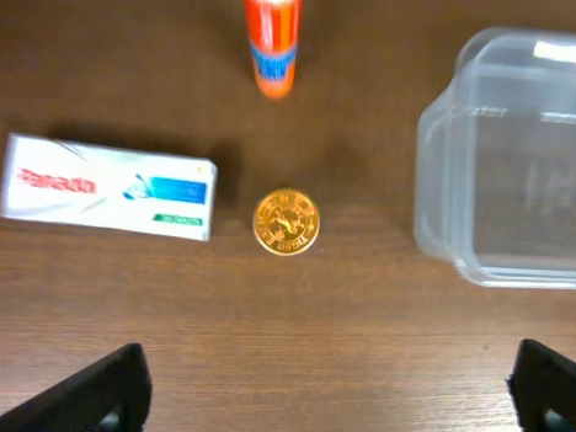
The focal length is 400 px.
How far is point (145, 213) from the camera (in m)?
0.248
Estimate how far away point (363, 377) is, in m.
0.293
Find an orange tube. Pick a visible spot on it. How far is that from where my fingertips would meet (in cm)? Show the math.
Where the fingertips would meet: at (330, 363), depth ≈ 9.5 cm
Orange tube: at (272, 24), depth ≈ 19.2 cm
Ahead = object depth - fingertip depth = 19.2 - 9.5 = 9.7 cm
Right of the fingertips ≈ -2.9 cm
Down from the fingertips ≈ -13.0 cm
Straight-line distance = √(ahead² + right² + down²) = √(9.7² + (-2.9)² + (-13.0)²) = 16.5 cm
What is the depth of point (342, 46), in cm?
29.6
